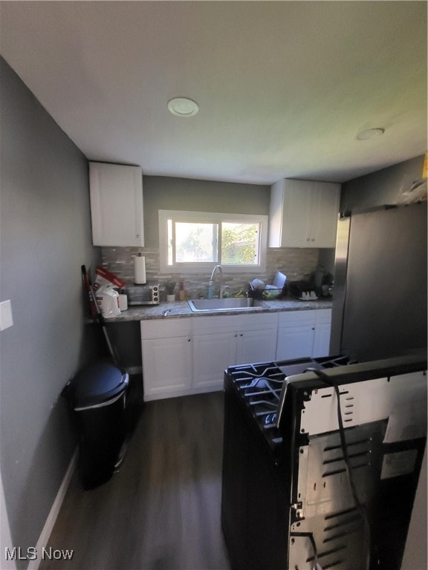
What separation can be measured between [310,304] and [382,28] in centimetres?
207

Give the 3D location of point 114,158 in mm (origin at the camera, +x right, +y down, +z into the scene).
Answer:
(-876, -1110, 2006)

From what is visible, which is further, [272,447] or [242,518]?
[242,518]

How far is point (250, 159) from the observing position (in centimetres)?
197

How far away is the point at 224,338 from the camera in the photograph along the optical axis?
2.29 m

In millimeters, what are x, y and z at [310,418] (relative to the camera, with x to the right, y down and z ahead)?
(245, 338, 578)

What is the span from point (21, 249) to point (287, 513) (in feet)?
4.65

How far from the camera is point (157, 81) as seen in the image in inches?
42.0

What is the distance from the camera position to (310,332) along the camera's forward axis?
2.51 meters

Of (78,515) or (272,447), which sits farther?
(78,515)

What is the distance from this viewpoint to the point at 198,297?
2744 mm

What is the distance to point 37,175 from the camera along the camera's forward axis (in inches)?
47.5

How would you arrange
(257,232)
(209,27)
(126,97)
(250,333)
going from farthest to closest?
(257,232) → (250,333) → (126,97) → (209,27)

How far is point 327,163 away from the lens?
2088mm

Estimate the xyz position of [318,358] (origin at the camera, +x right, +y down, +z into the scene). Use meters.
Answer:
(0.46, 0.33, 1.01)

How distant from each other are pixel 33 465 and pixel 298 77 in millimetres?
2218

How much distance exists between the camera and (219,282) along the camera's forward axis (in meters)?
2.77

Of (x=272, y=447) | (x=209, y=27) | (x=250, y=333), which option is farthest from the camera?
(x=250, y=333)

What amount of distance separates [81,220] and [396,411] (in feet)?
7.20

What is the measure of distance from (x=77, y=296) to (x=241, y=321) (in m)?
1.46

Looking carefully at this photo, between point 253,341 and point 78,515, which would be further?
point 253,341

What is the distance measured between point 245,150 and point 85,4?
4.11 feet

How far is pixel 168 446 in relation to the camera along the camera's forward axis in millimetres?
1766
